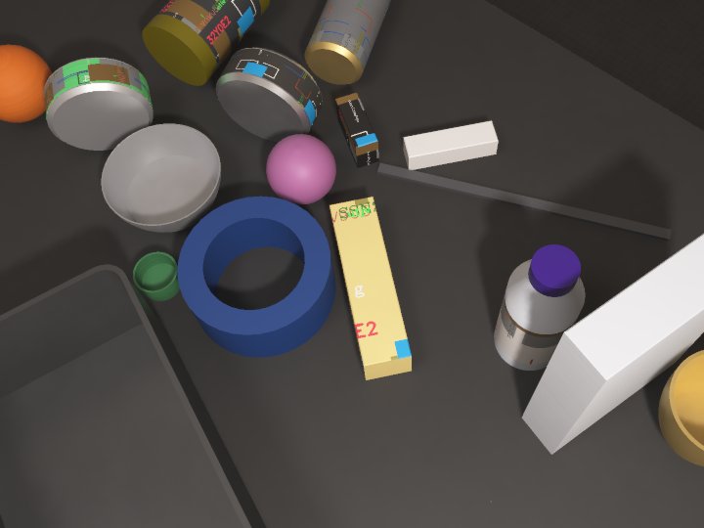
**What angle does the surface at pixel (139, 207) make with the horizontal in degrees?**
0

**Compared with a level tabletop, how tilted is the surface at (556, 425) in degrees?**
90

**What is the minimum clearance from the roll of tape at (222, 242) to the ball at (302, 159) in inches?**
0.5

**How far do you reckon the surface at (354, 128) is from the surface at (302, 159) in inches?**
2.5

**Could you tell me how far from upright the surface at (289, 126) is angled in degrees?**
0

